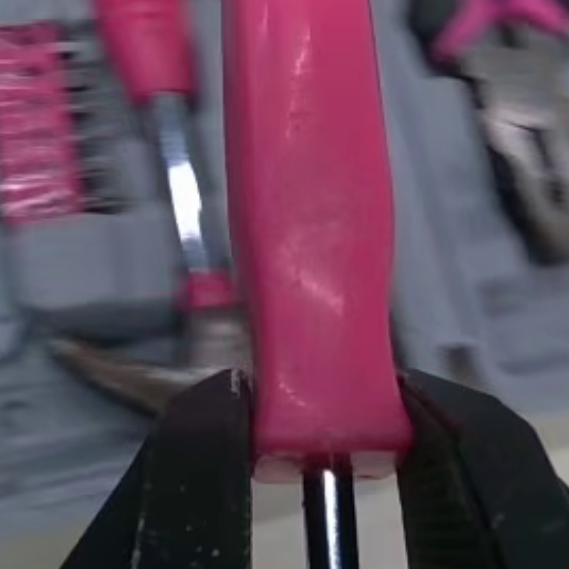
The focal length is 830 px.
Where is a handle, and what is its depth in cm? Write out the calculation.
Location: (311, 196)
Edge pixels: (229, 180), (388, 168)
Size in pixels = sqrt((388 - 229)**2 + (180 - 168)**2) = 159 px
Real size ~ 1.9 cm
Distance from the camera = focal length * real size / size in pixels = 830 * 1.9 / 159 = 9.9 cm
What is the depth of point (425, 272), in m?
0.18
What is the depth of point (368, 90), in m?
0.10
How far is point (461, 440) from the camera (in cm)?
7.8
